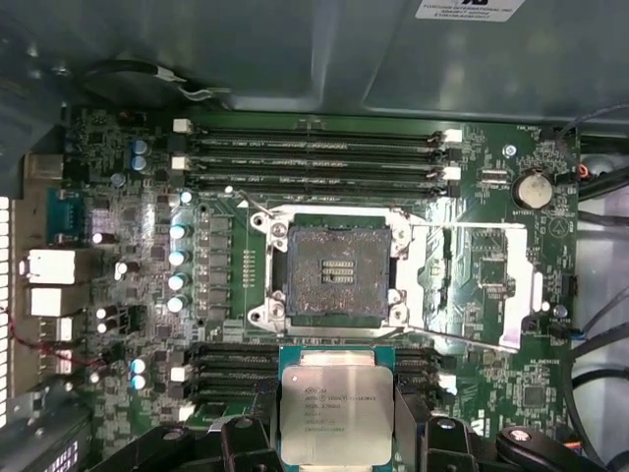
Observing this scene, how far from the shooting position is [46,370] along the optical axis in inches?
8.23

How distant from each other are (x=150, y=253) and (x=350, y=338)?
4.96 inches

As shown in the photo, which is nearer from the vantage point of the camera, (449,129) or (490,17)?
(490,17)

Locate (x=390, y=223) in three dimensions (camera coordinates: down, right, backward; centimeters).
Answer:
(-0.9, 4.5, -22.7)

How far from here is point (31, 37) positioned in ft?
0.477

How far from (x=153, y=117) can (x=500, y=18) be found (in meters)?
0.182

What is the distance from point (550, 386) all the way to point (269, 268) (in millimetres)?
183

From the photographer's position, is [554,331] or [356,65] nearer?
[356,65]

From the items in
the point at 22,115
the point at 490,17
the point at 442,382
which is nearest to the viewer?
the point at 490,17

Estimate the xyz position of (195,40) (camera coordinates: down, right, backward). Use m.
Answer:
(-0.077, -0.046, -0.150)

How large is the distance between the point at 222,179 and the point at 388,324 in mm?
127

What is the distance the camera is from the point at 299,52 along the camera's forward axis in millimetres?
157

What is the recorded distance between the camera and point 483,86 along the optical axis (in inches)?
7.14

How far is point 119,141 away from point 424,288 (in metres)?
0.197

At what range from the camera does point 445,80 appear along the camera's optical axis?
176 mm

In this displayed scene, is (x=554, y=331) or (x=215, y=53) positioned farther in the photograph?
(x=554, y=331)

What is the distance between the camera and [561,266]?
0.762 feet

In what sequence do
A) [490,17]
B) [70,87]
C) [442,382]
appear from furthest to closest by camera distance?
[442,382], [70,87], [490,17]

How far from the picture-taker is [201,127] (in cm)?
22.0

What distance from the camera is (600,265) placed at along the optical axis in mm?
247

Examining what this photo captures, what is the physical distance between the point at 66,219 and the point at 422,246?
19.9 centimetres

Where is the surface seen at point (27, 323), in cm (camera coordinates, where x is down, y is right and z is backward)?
(4.3, -14.7, -19.9)

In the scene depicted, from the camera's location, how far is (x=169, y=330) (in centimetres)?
22.5
